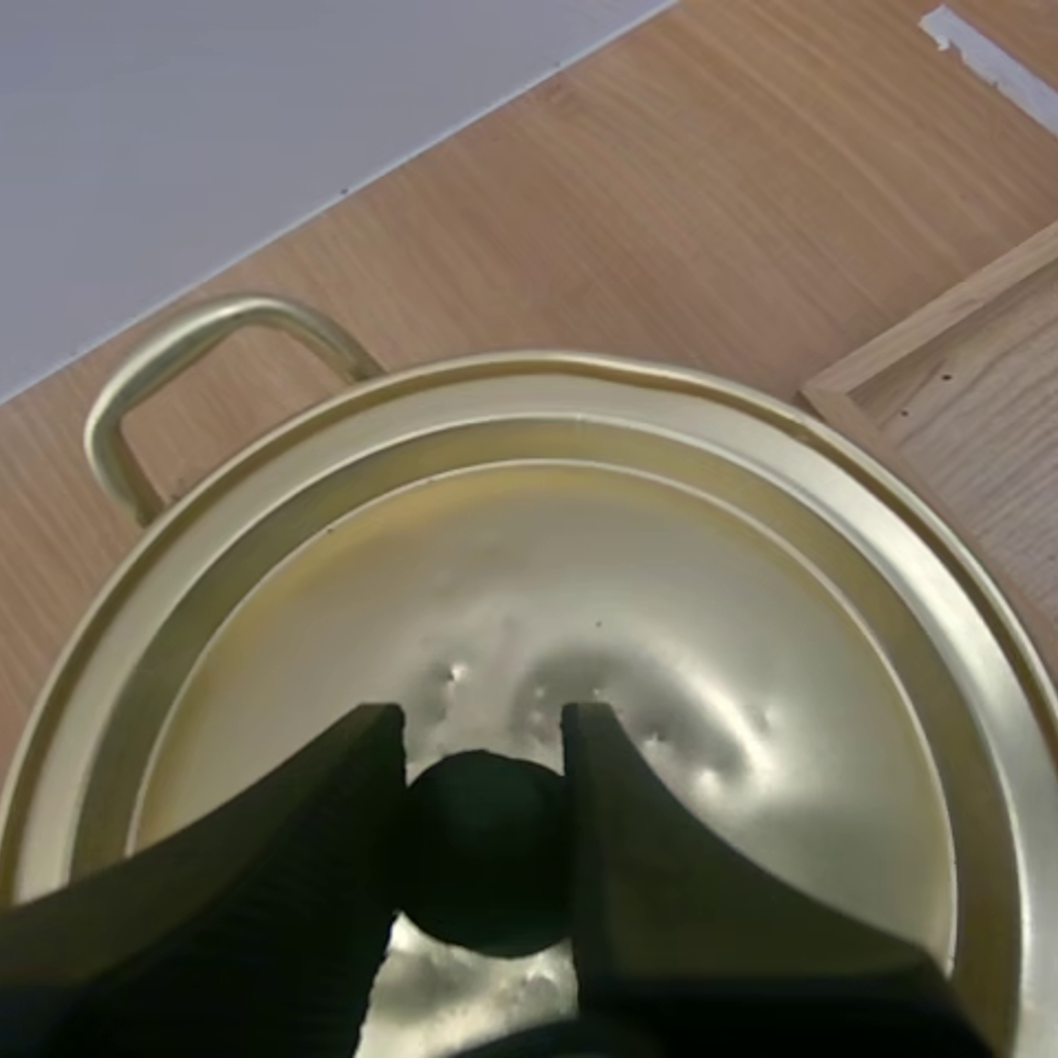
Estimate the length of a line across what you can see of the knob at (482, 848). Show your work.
Physical size ≈ 2.6 cm
Edges: (482, 750), (482, 953)
Size in pixels = 953 − 750 = 203 px
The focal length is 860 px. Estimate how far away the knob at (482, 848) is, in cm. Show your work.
Depth = focal length × physical size / size in pixels = 860 × 2.6 / 203 = 11.0 cm
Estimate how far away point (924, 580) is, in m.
0.14
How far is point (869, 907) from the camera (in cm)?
12.8
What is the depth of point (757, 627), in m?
0.14
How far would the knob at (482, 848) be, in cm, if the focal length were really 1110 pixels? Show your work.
Depth = focal length × physical size / size in pixels = 1110 × 2.6 / 203 = 14.2 cm
